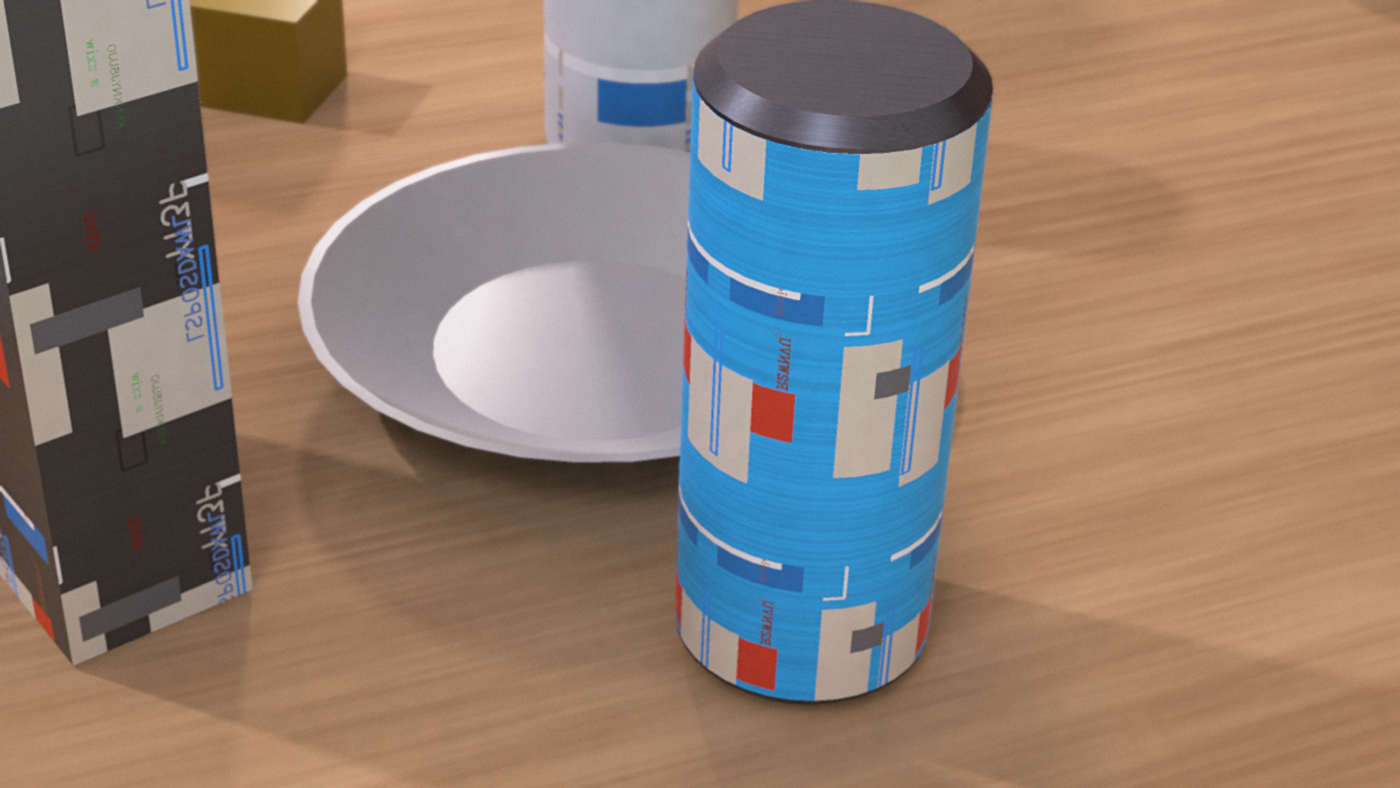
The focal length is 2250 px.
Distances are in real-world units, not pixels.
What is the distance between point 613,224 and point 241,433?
4.66 inches

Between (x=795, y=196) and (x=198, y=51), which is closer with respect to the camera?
(x=795, y=196)

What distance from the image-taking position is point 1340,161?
2.122 feet

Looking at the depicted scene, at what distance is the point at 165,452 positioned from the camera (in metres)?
0.444

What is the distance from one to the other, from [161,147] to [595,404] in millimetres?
149

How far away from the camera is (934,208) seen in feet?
1.276

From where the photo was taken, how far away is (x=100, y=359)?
1.390 ft

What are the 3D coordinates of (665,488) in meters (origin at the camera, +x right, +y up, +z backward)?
(-0.008, -0.021, -0.511)

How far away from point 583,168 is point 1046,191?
0.433ft

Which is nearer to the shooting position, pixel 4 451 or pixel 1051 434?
pixel 4 451

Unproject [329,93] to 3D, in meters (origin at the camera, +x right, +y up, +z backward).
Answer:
(-0.109, 0.088, -0.659)

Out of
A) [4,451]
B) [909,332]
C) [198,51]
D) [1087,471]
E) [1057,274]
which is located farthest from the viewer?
[198,51]

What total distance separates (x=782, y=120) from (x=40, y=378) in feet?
0.485

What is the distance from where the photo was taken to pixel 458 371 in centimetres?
54.0

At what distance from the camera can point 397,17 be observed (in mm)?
703

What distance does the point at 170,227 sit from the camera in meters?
0.419

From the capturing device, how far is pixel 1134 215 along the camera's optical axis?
618 millimetres
